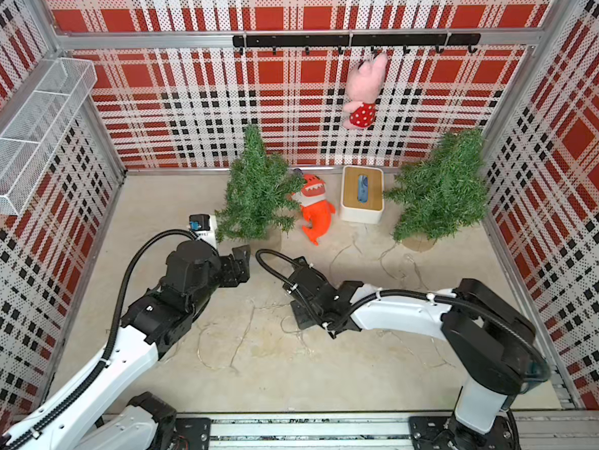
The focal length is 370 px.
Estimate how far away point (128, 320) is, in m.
0.536
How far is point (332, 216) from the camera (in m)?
1.090
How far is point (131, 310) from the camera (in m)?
0.556
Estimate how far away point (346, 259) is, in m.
1.014
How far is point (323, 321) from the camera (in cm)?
66.0
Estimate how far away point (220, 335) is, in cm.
89.6
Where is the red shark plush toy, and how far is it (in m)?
(319, 212), 1.077 m
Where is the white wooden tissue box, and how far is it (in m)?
(362, 199), 1.080 m
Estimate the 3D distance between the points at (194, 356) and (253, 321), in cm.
15.5
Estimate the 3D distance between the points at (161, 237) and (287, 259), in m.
0.273
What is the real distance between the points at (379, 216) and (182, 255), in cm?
66.8
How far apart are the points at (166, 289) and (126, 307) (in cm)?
6.2
